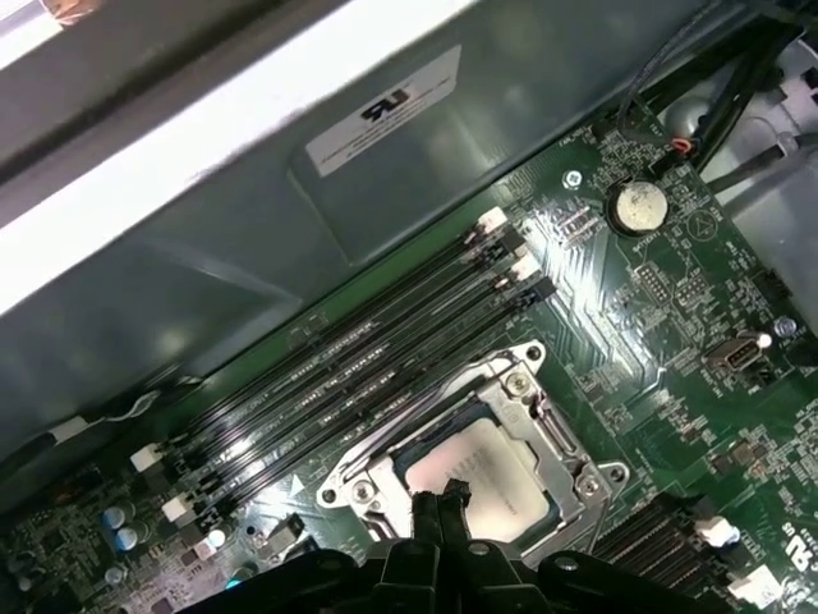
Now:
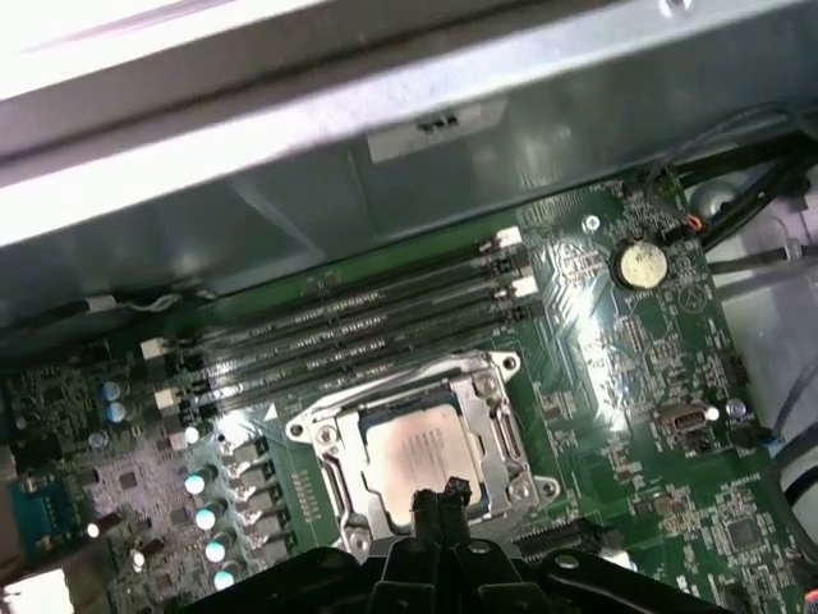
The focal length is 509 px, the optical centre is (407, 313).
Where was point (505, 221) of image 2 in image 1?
[483, 205]
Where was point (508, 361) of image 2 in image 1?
[531, 351]
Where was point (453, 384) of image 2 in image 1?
[481, 394]
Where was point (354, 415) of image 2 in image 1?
[386, 460]
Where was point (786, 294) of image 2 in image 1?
[795, 192]
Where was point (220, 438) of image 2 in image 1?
[249, 530]
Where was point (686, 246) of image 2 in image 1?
[679, 173]
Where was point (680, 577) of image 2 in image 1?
[786, 524]
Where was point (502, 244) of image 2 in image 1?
[488, 230]
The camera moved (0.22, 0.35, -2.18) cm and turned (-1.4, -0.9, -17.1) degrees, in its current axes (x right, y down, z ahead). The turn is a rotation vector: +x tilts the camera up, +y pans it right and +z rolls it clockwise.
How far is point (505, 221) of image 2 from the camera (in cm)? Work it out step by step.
Same point in image 1: (483, 205)
Lens distortion: small
With the camera's turn undone = (483, 205) rotated by (1.4, 0.9, 17.1) degrees = (522, 220)
Shift in x = 522 - 505 = 17 px
Pixels from centre = 522 - 407 = 115 px
Depth = (focal length * move right - pixels from centre * move ahead) / shift = (509 * 0.22 - 115 * (-2.18)) / 17 = (111.98 - (-250.7)) / 17 = 362.68 / 17 = 21.3 cm
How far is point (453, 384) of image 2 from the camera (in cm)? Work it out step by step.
Same point in image 1: (481, 394)
Lens distortion: small
With the camera's turn undone = (481, 394) rotated by (1.4, 0.9, 17.1) degrees = (464, 401)
Shift in y = 401 - 384 = 17 px
Pixels from centre = 401 - 313 = 88 px
Depth = (focal length * move down - pixels from centre * move ahead) / shift = (509 * 0.35 - 88 * (-2.18)) / 17 = (178.15 - (-191.84)) / 17 = 369.99 / 17 = 21.8 cm
